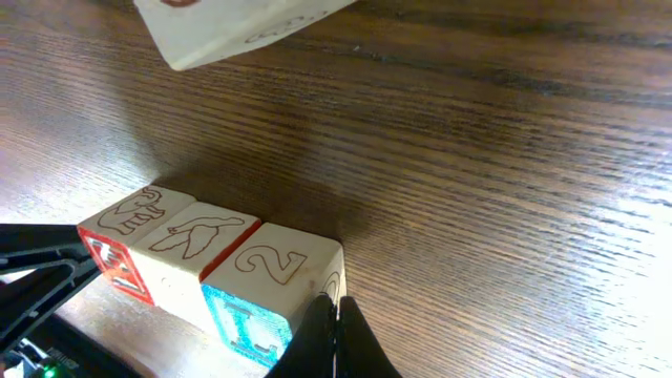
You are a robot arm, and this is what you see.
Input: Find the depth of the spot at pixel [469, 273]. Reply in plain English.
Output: In camera coordinates, the spot at pixel [469, 273] has a depth of 0.089 metres.
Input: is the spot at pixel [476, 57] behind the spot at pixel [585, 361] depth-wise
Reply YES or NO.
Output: NO
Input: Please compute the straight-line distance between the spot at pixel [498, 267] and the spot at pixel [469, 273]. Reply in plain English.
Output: Measured point to point, the spot at pixel [498, 267] and the spot at pixel [469, 273] are 0.008 metres apart.
